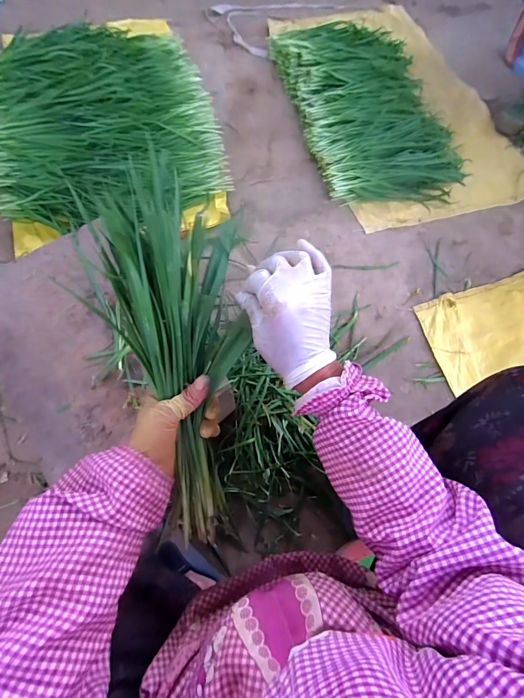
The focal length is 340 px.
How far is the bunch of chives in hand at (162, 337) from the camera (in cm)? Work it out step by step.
Opposite edges: (150, 149), (202, 540)
Real span: about 42.0 cm
Apparent span = sqrt((202 - 150)^2 + (540 - 149)^2) = 394 px
Depth = focal length * real span / apparent span = 340 * 42.0 / 394 = 36.2 cm
